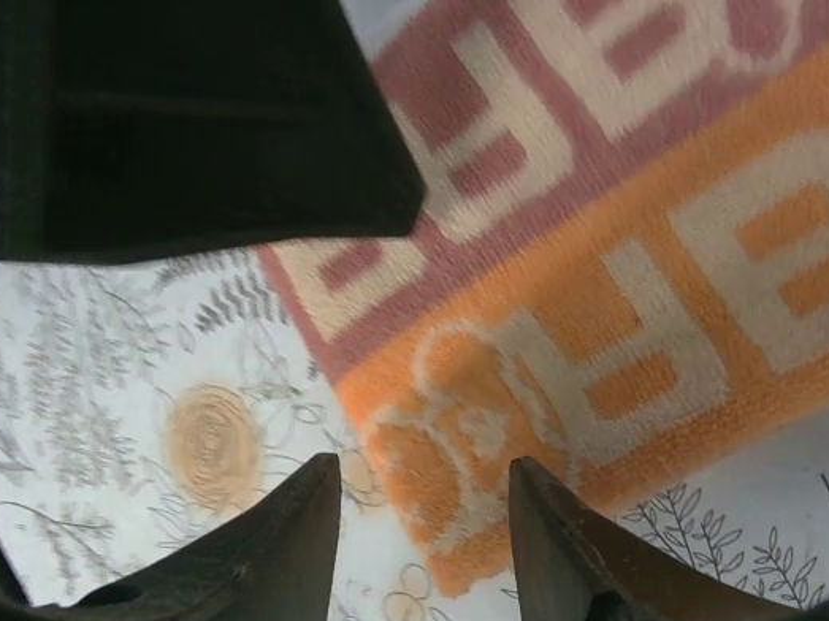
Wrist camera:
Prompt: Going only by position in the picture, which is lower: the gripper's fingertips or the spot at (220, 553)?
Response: the spot at (220, 553)

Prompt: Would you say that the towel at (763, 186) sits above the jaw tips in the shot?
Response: yes

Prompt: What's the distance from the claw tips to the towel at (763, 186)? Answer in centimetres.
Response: approximately 8.9 cm

